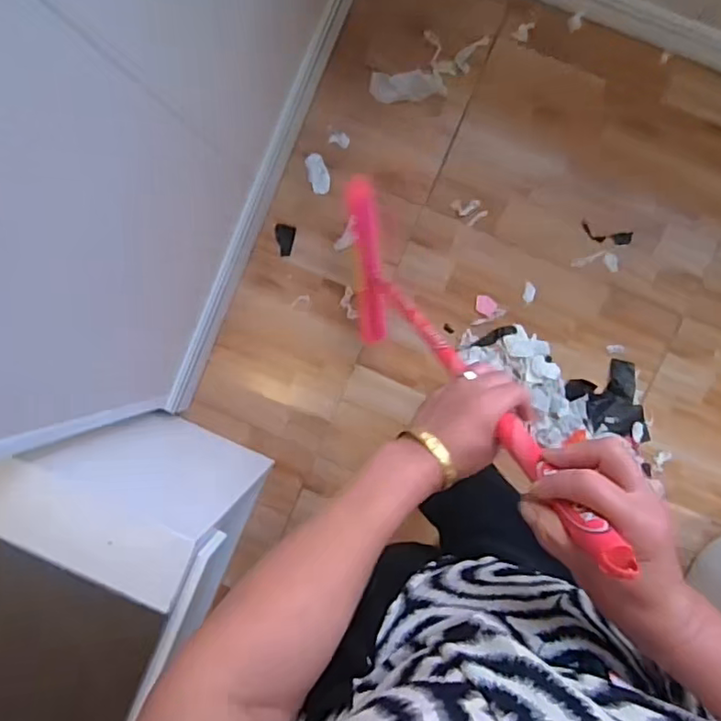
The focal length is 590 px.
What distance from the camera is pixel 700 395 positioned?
3.989ft

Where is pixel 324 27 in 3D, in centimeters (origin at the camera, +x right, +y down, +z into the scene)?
(-7.2, -66.3, 117.8)

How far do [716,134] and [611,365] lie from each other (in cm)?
52.0

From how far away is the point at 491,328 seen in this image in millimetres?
1229

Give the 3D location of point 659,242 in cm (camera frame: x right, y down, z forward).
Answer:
(59.8, -23.6, 118.6)

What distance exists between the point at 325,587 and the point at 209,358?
2.978 feet

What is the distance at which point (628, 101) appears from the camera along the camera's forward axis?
118.9 centimetres

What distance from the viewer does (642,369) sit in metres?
1.213

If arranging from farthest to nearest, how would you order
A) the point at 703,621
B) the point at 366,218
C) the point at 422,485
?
the point at 366,218
the point at 422,485
the point at 703,621

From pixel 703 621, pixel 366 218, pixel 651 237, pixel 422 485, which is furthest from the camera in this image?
pixel 651 237

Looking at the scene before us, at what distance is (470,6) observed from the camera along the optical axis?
127.6cm

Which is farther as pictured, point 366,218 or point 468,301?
point 468,301

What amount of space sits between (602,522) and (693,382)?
1.007 meters

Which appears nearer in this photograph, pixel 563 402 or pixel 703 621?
pixel 703 621

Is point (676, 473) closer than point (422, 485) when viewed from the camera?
No

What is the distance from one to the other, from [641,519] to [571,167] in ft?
3.324

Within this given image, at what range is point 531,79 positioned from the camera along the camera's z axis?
1.228 m

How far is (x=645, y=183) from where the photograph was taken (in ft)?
3.918

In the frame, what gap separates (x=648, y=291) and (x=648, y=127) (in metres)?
0.325

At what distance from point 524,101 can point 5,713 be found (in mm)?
1480

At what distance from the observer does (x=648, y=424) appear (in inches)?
48.21

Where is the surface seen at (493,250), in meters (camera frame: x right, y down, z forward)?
(0.280, -0.231, 1.250)

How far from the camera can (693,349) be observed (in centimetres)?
120.6
